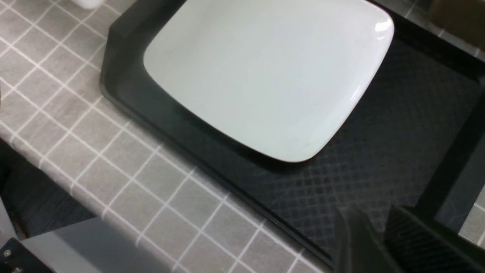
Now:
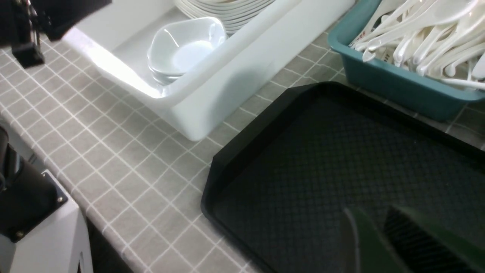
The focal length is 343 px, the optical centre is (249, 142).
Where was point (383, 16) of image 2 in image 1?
out of view
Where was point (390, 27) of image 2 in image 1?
out of view
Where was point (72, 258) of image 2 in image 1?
out of view
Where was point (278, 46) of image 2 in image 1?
out of view
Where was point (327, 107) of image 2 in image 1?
out of view
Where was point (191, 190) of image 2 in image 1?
[88, 69]
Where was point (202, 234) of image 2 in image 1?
[106, 117]
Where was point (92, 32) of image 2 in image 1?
out of view
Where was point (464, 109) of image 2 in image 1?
out of view
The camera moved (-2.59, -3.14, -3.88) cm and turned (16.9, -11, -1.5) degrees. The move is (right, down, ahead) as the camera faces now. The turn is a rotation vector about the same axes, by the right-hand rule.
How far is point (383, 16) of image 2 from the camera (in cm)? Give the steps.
Same point in image 1: out of view, so can't triangulate
Depth by eye ≈ 55.6 cm
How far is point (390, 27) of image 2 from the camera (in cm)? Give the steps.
Same point in image 1: out of view, so can't triangulate
Depth by eye ≈ 51.7 cm
